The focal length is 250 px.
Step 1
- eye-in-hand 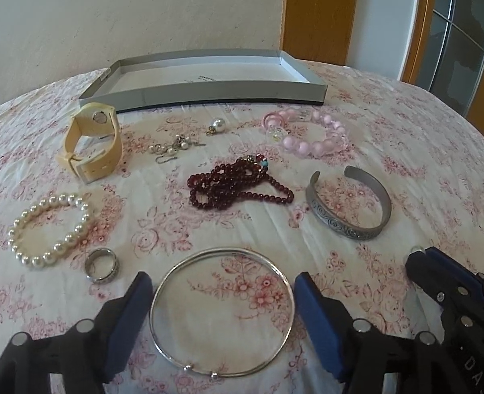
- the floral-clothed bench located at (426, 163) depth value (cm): 22.3
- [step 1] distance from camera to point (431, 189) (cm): 19.2
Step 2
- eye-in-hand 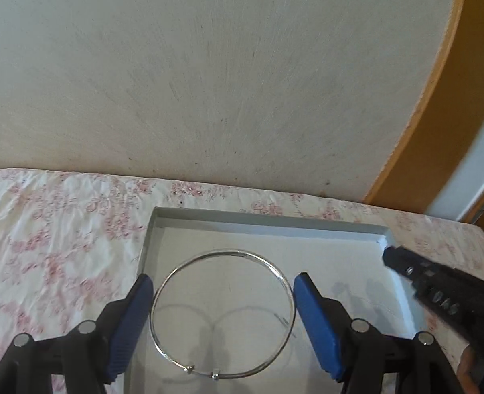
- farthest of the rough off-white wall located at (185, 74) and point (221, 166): point (221, 166)
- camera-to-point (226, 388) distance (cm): 15.4
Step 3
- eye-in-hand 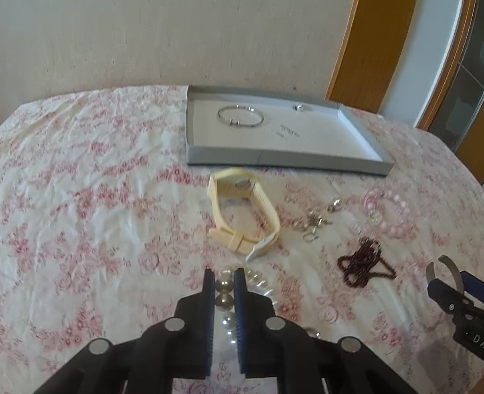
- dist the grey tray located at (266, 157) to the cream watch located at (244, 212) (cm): 7.7
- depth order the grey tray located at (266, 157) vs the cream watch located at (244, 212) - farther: grey tray
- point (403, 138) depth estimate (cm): 48.9
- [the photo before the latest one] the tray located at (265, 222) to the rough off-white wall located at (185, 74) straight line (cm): 18.3
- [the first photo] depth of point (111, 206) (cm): 15.3
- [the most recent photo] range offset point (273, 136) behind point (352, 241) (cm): 11.0
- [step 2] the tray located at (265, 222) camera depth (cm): 26.5
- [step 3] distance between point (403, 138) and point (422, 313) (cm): 44.7
